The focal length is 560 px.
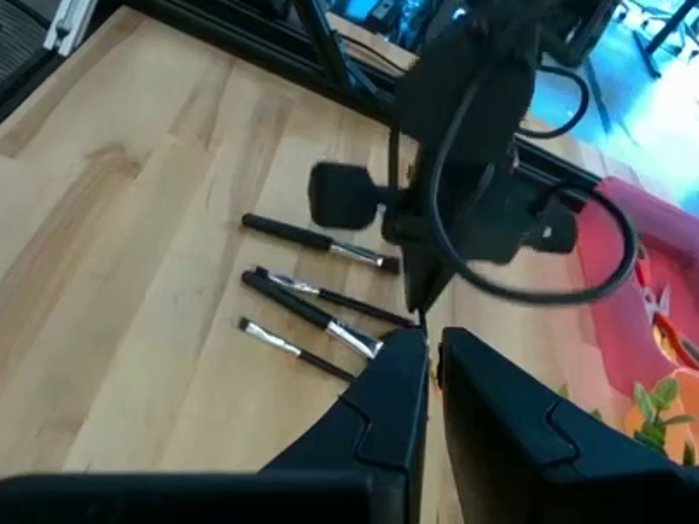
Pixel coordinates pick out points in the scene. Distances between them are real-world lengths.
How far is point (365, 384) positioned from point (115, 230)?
363mm

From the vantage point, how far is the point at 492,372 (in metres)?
0.082

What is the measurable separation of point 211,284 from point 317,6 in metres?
0.305

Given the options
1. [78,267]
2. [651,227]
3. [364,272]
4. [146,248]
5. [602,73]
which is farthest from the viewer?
[602,73]

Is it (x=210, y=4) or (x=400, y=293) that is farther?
(x=210, y=4)

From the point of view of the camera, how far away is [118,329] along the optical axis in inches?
14.13

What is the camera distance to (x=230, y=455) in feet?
1.106

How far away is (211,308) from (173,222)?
0.078m

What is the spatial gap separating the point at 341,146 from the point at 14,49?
2.394 ft

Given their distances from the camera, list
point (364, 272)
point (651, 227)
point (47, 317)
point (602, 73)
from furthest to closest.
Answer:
point (602, 73), point (651, 227), point (364, 272), point (47, 317)

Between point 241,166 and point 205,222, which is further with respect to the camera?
point 241,166

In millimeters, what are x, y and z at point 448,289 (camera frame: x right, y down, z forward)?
(90, 25, 502)

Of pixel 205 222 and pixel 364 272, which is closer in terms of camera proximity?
pixel 205 222

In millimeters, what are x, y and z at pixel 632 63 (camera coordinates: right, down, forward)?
(2173, -1528, 4172)

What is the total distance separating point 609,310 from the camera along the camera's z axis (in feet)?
1.784

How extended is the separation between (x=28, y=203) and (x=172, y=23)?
0.889 ft

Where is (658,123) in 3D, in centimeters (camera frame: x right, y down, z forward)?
(203.3, -91.1, 356.4)

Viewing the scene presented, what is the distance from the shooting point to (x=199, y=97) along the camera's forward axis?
0.524 m

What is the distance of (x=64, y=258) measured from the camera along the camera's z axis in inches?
14.72

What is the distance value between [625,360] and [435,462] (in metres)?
0.233

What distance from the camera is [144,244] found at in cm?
40.4

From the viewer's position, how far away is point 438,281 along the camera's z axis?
0.402 m

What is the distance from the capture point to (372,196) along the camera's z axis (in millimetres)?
365
